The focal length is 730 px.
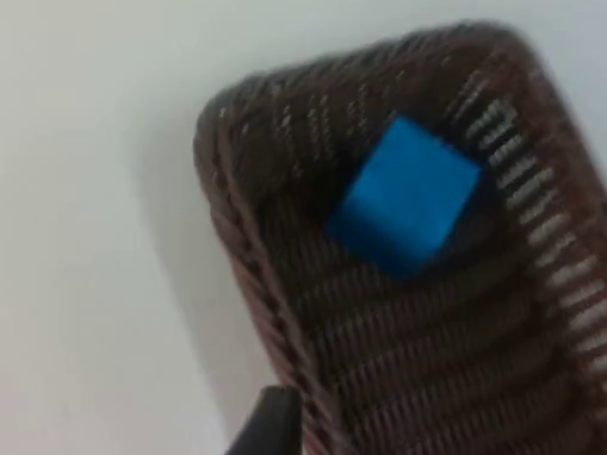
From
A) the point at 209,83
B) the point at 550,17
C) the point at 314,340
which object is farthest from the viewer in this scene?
the point at 550,17

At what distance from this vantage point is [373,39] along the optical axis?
44.5 centimetres

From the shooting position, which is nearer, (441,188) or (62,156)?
(441,188)

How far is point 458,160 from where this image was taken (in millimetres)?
348

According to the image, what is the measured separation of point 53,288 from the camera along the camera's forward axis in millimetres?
359

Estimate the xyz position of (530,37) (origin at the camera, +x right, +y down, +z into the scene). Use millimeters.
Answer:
(145, -122, 471)

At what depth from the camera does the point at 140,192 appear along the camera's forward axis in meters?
0.38

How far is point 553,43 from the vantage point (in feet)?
1.55

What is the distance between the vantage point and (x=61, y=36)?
0.40 metres

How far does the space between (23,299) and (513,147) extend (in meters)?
0.26

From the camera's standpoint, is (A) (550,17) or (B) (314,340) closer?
(B) (314,340)

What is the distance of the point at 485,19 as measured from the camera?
46.9 cm

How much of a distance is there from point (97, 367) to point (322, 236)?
13.0 centimetres

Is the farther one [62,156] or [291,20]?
[291,20]

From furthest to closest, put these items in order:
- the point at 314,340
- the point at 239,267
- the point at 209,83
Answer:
the point at 209,83, the point at 314,340, the point at 239,267

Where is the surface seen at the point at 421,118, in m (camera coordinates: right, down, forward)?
(0.066, -0.061, 0.407)

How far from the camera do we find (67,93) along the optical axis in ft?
1.29

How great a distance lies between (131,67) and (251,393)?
18.9 centimetres

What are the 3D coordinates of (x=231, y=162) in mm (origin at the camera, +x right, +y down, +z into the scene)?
(-32, -29, 329)

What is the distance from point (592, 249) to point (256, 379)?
0.18m

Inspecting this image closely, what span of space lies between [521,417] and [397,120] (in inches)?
6.55

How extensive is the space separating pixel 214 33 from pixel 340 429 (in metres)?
0.24

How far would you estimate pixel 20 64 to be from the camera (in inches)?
15.41
